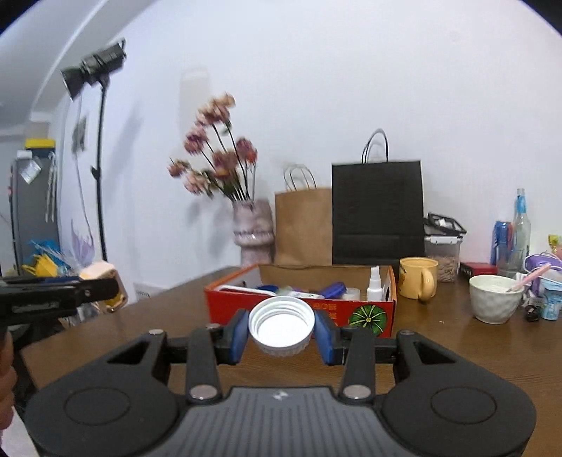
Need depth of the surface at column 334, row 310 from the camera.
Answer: 14.9 in
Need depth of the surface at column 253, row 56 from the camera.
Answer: 32.3 in
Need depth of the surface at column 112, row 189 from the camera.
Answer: 52.9 in
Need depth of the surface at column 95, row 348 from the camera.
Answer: 14.2 in
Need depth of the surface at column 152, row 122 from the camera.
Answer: 43.6 in
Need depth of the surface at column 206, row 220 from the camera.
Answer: 41.2 in
